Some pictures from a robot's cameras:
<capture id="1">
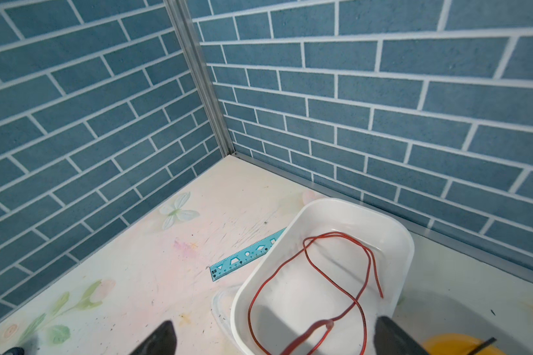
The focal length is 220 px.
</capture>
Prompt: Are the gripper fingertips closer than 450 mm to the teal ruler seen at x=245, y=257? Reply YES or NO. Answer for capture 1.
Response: YES

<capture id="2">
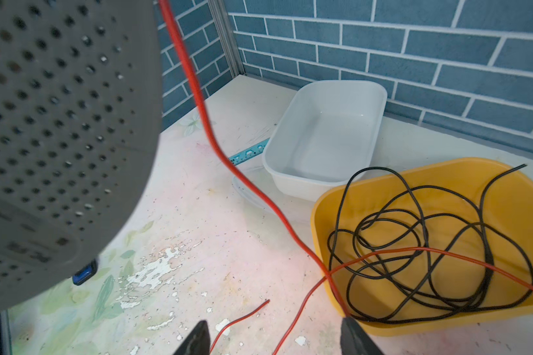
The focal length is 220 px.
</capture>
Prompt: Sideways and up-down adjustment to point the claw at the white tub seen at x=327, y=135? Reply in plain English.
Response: 115 mm right and 4 mm up should do it.

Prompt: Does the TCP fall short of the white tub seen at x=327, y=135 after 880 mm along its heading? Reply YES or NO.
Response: NO

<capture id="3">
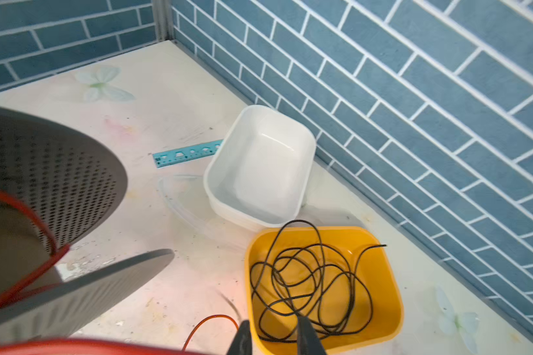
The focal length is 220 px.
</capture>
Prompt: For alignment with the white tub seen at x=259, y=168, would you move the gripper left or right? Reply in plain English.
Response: Left, that's it.

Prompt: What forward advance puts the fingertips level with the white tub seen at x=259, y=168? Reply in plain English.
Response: Roughly 384 mm ahead of the tips.

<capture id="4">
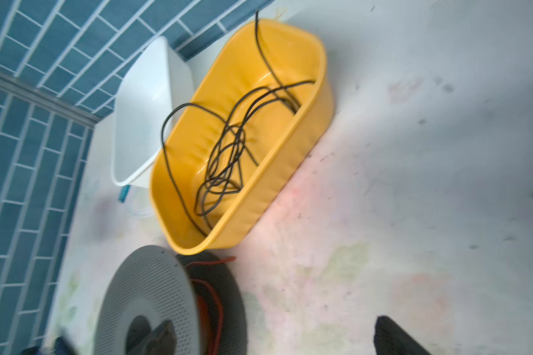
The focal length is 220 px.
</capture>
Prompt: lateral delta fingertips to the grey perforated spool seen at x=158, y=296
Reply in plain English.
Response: Roughly 121 mm left.

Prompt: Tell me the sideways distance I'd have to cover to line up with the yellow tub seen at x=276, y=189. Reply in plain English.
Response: It comes to 7 mm right.

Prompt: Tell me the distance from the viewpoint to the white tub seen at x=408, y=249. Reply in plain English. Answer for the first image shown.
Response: 287 mm or so.

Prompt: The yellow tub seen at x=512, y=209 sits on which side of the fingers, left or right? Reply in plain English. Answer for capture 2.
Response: Right, I think.

